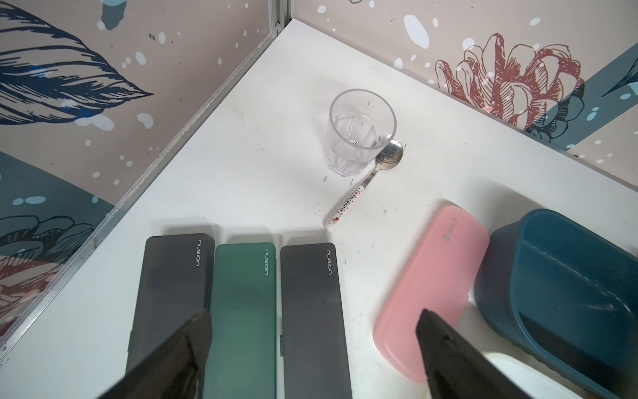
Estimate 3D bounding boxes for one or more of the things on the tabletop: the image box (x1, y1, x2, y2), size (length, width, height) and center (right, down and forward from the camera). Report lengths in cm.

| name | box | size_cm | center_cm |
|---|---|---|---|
| metal spoon | [324, 140, 403, 230] | [16.3, 2.8, 2.6] | [6.4, -2.3, 32.8] |

